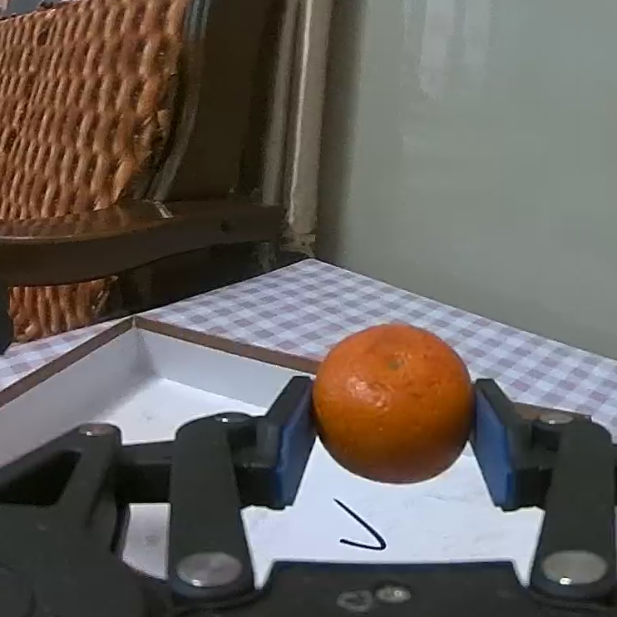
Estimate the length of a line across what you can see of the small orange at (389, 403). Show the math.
True span ≈ 3.3 cm
Edges: (313, 409), (473, 398)
Apparent span = √((473 - 313)² + (409 - 398)²) = 160 px
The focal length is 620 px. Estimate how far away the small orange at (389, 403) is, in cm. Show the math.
Depth = focal length · true span / apparent span = 620 · 3.3 / 160 = 12.8 cm
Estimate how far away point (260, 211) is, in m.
0.73
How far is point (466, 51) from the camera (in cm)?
66.0
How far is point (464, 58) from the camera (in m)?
0.66
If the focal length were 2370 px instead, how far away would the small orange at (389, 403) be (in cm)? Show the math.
Depth = focal length · true span / apparent span = 2370 · 3.3 / 160 = 48.9 cm
